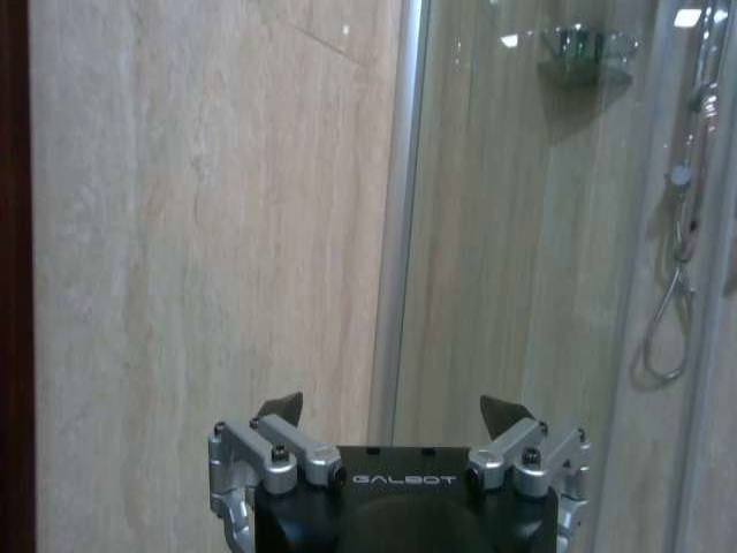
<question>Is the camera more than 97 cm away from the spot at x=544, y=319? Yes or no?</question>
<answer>No</answer>
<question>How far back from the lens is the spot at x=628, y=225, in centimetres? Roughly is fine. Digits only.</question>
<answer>49</answer>
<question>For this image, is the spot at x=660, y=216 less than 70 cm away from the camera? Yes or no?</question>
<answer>Yes</answer>
